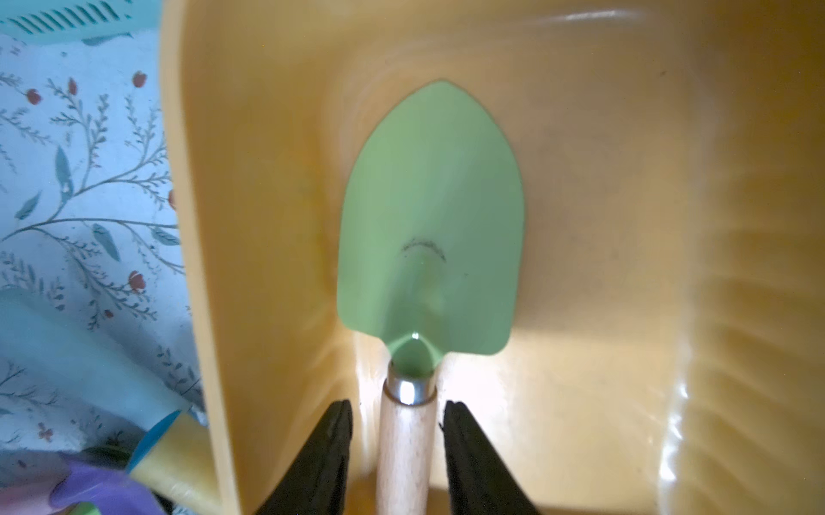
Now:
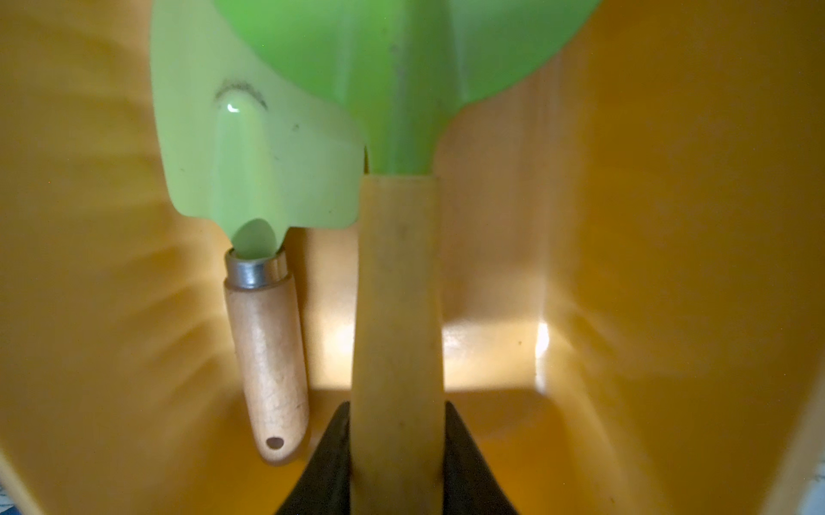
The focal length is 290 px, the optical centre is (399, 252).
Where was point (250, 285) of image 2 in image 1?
[408, 400]
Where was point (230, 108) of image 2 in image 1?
[414, 259]
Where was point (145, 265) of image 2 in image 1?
[317, 372]
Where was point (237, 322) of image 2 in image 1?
[389, 428]
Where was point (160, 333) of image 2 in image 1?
hidden
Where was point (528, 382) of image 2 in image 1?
[650, 513]
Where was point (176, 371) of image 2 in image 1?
hidden
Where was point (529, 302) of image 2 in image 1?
[653, 433]
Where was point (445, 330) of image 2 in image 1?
[565, 449]
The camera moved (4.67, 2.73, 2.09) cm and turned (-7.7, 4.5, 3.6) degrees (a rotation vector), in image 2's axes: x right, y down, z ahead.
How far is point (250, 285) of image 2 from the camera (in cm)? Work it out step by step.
Same point in image 1: (408, 400)
Lens distortion: small, but non-square pixels can throw off triangulation
Depth ~ 9.6 cm
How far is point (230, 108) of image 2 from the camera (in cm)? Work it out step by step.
Same point in image 1: (414, 259)
Lens distortion: small, but non-square pixels can throw off triangulation
Depth ~ 8.6 cm
